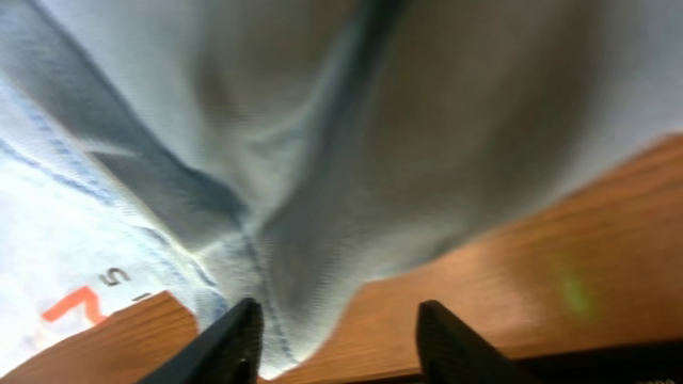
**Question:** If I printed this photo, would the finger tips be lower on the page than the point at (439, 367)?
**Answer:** No.

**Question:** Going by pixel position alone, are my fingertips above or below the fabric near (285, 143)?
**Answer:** Below.

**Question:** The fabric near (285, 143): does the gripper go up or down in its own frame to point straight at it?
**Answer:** Up.

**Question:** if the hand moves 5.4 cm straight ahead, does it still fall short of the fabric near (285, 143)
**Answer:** No.

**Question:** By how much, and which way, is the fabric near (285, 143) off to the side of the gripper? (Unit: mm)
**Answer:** Left 17 mm.

